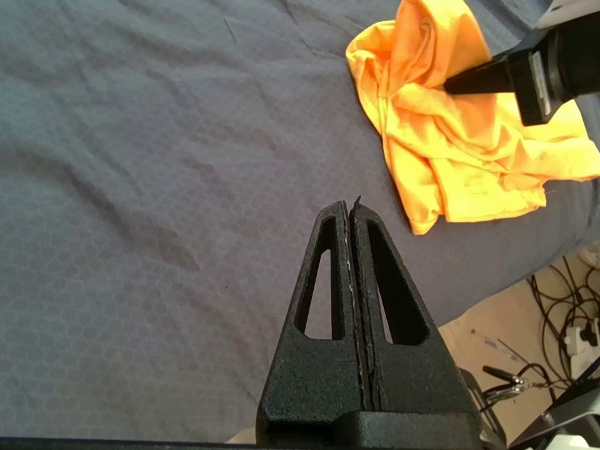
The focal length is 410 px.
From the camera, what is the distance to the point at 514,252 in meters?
0.413

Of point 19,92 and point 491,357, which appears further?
point 491,357

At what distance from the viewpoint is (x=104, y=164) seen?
24.5 cm

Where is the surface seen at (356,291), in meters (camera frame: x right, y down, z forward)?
(0.013, 0.015, 0.092)

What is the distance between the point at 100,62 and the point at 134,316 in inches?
6.51

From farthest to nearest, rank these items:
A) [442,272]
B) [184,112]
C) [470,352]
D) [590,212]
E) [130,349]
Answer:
1. [470,352]
2. [590,212]
3. [442,272]
4. [184,112]
5. [130,349]

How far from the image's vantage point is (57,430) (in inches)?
8.17

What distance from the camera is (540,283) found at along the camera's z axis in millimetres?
1209

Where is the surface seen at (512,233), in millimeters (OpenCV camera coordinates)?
(219, 9, 410)

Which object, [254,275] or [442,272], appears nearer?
[254,275]

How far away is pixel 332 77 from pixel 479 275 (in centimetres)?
23.1

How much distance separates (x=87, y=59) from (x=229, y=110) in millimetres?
94

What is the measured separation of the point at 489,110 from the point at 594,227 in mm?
275

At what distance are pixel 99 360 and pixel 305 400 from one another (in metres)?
0.188

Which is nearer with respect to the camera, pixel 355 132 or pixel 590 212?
pixel 355 132

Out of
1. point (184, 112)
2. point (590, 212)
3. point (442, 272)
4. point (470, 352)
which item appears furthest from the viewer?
point (470, 352)

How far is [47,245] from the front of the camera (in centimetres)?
22.0

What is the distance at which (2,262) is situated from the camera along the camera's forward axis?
0.209 m

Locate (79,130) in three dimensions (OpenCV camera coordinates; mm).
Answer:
(-132, -57, 247)

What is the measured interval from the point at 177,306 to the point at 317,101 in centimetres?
19.7

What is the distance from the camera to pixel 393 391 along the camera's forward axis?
71 millimetres

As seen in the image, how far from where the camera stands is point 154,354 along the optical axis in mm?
233

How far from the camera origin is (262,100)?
31.3cm
